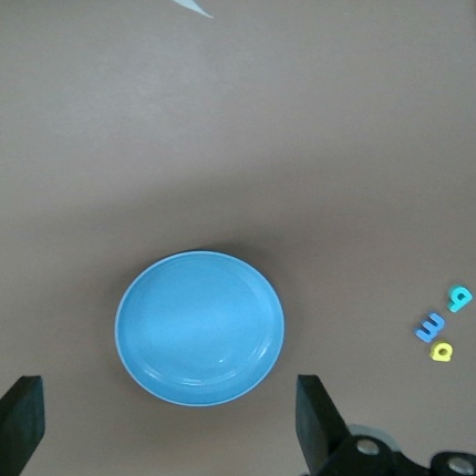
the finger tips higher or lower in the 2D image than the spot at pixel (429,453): Higher
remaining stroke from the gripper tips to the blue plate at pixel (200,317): 34.9 centimeters
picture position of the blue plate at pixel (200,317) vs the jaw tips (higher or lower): Higher
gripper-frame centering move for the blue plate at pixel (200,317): Right 1.3 centimeters and down 8.2 centimeters
